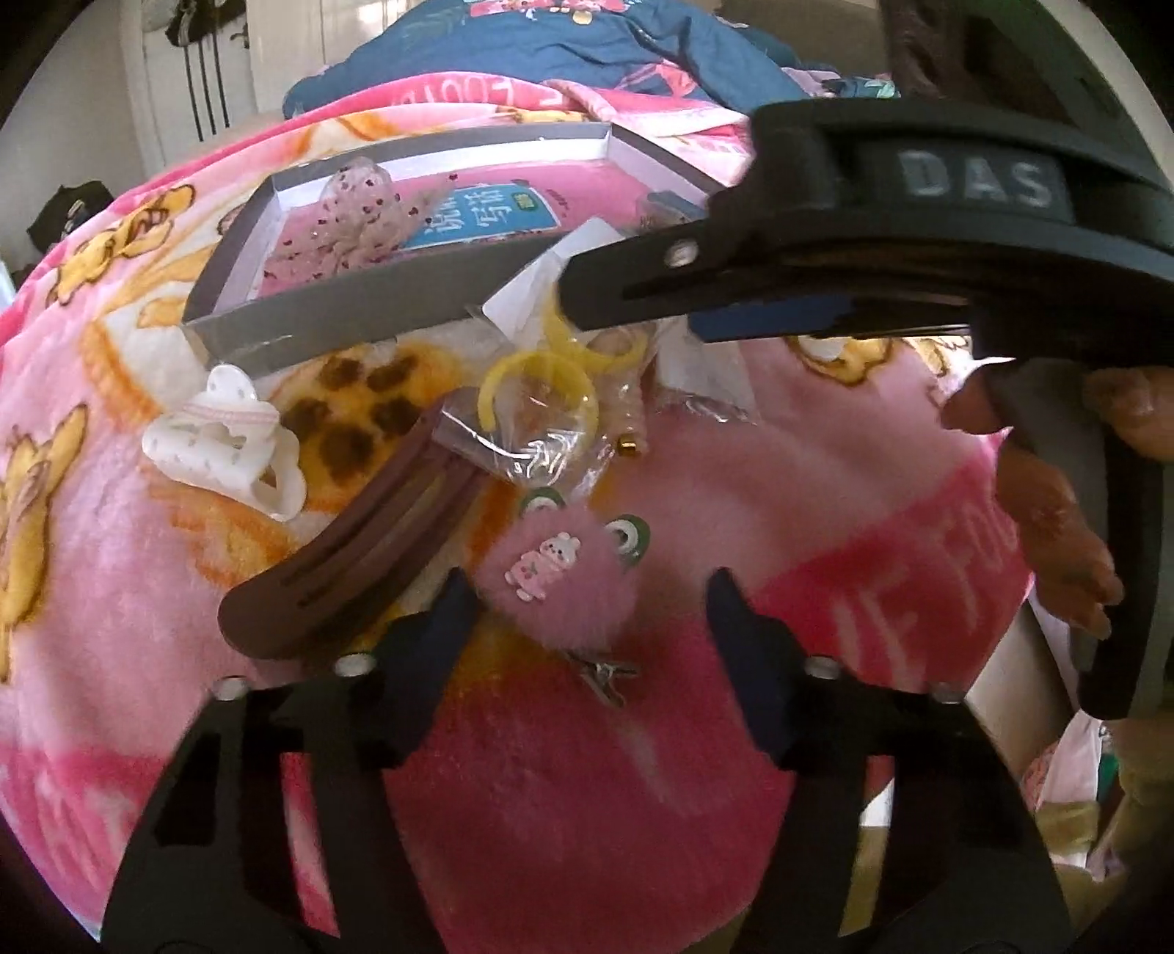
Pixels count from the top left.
[request] the fluffy pink clip near (573, 580), width
(in cm)
[reply] Edge to edge, the fluffy pink clip near (573, 580) spans 3.8 centimeters.
[request] Which would the camera see as farther away: the blanket near (808, 478) or the fluffy pink clip near (573, 580)?
[reply] Measured from the camera, the farther of the blanket near (808, 478) and the fluffy pink clip near (573, 580) is the blanket.
[request] The brown hair clip near (353, 558) from the blanket near (808, 478), distance, in cm?
[reply] A string stretched from the brown hair clip near (353, 558) to the blanket near (808, 478) would measure 15.4 centimeters.
